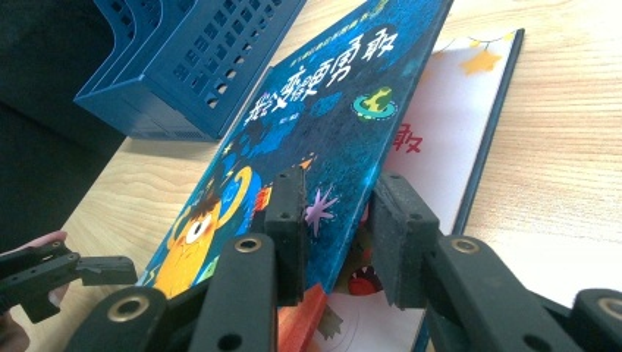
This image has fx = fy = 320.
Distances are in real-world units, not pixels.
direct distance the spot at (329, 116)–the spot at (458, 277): 124 mm
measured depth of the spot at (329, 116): 172 mm
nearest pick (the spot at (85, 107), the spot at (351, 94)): the spot at (351, 94)
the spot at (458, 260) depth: 65 mm
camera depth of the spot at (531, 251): 121 mm
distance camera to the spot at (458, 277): 60 mm
